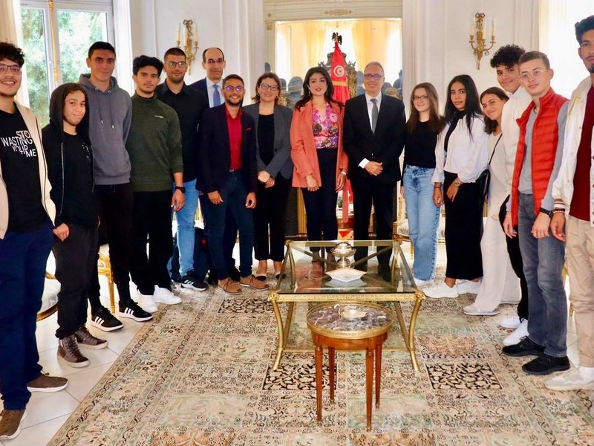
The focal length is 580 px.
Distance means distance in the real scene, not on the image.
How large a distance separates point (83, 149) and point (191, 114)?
1.32 metres

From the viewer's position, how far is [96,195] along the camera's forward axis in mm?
3393

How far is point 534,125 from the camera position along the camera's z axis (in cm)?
282

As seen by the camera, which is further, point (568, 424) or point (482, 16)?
point (482, 16)

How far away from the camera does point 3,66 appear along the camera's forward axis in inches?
93.5

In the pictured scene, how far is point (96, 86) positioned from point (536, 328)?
9.40 feet

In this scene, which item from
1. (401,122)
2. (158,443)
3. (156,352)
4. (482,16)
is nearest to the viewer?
(158,443)

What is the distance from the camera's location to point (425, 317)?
3761mm

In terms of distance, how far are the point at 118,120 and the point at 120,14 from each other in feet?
11.1

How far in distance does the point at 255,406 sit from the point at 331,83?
101 inches

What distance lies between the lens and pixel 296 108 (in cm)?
436

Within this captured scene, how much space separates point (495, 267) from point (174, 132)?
2.30 meters

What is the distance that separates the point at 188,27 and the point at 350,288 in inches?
177

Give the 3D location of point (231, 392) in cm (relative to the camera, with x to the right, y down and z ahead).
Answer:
(-32, 81, 279)

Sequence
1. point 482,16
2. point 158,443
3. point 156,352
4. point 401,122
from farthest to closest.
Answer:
point 482,16 > point 401,122 > point 156,352 > point 158,443

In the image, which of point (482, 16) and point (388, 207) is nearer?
point (388, 207)

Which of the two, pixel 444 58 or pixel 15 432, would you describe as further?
pixel 444 58

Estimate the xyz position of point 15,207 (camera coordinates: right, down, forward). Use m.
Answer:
(-1.20, -0.07, 2.48)

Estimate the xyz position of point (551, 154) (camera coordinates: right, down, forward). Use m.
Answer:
(1.20, -0.32, 2.71)

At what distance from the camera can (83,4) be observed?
619 centimetres

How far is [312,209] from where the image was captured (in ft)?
14.7

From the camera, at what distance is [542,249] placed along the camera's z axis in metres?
2.81

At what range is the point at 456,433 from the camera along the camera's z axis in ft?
7.76
